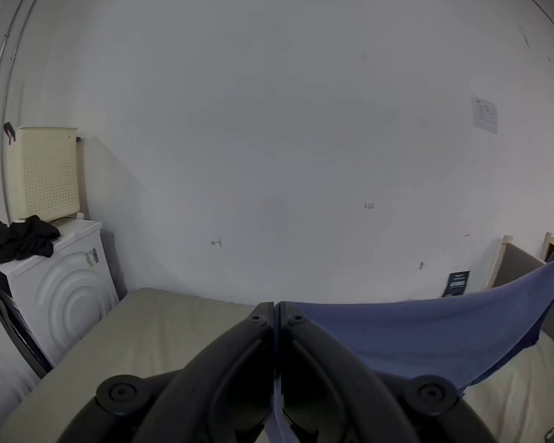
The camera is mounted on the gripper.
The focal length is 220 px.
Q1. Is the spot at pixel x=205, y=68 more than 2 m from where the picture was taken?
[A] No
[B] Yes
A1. A

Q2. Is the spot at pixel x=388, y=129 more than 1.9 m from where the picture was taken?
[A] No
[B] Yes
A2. A

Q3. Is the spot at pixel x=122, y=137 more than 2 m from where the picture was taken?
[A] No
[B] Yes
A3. A

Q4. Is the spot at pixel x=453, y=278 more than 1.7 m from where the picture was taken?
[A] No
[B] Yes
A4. A

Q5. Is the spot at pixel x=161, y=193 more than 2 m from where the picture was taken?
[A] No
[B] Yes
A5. A

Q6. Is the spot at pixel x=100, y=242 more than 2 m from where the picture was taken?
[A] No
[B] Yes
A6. A

